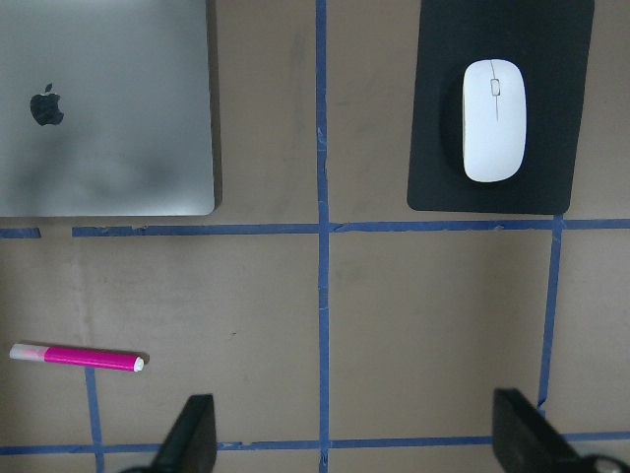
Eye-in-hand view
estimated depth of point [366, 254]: 464 millimeters
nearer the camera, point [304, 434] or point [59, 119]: point [59, 119]
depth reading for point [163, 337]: 475 millimeters
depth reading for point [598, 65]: 436 millimeters
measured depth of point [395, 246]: 463 millimeters
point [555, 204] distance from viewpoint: 459 millimeters
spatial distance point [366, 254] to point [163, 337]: 228 millimeters
